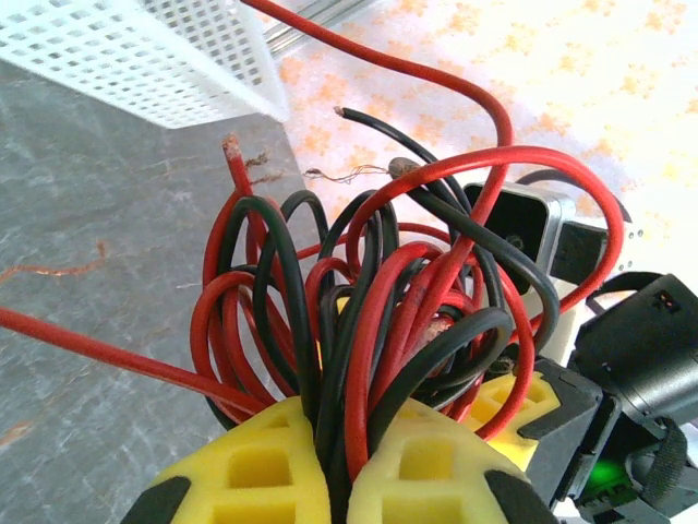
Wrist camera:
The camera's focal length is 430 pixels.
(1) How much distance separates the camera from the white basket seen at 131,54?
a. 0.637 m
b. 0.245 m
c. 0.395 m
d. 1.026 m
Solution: b
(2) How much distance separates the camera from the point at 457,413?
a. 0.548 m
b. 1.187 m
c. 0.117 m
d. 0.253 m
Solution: c
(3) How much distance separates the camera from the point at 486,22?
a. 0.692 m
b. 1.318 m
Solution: a
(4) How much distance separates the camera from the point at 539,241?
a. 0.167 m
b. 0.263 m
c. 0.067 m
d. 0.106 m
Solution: a
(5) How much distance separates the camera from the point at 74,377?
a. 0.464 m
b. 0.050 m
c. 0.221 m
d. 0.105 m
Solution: c
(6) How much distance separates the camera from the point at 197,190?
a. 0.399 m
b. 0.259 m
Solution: a
